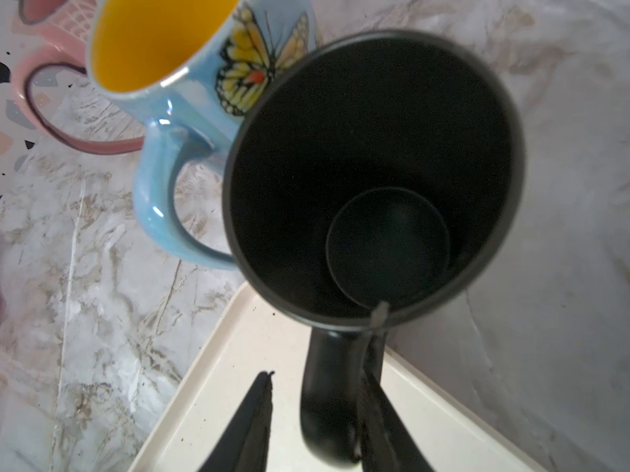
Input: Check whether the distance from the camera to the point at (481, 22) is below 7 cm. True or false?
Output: false
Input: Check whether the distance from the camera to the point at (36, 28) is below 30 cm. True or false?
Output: true
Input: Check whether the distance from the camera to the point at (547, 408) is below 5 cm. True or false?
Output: false
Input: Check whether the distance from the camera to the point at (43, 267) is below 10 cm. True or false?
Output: false
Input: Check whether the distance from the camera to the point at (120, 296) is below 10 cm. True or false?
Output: false
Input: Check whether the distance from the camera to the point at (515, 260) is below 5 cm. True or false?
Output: false
